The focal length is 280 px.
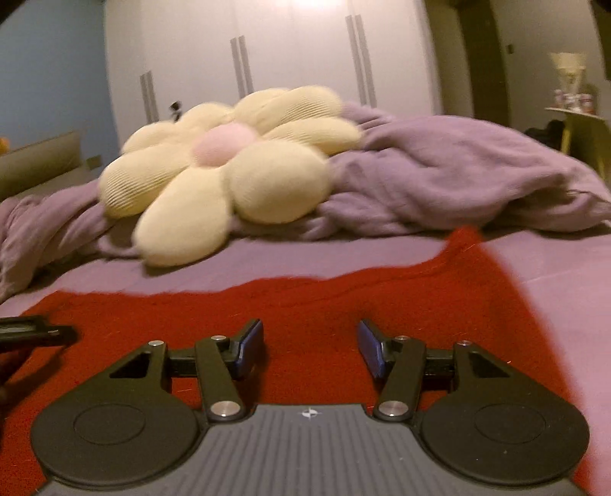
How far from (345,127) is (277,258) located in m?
0.27

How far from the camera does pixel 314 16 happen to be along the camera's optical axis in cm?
137.7

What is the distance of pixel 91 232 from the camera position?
0.47 metres

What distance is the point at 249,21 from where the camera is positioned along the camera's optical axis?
1438mm

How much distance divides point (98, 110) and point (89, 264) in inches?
82.63

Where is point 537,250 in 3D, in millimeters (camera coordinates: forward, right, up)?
(230, 239, 10)

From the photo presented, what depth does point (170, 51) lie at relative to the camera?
1560 mm

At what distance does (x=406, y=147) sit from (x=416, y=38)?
170.4 cm

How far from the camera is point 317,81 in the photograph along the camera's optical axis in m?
1.61

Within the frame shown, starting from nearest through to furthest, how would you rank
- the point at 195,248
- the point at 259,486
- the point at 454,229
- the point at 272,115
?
the point at 259,486, the point at 454,229, the point at 195,248, the point at 272,115

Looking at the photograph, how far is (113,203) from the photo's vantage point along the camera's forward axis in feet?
1.37

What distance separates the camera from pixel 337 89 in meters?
1.61

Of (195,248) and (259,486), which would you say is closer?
(259,486)

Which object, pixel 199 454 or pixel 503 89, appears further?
pixel 503 89

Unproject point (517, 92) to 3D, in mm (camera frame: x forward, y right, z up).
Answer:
(1693, 1839, 1493)

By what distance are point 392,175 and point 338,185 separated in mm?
80

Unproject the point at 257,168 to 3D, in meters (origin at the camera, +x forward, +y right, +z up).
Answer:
(0.380, -0.074, 0.127)

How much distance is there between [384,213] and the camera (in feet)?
1.11

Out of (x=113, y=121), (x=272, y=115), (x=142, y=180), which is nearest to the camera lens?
(x=142, y=180)

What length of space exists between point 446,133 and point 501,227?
0.474ft

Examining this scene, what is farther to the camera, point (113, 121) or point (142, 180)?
point (113, 121)

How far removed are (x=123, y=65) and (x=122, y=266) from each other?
238.5 centimetres

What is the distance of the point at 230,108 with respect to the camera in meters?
0.61
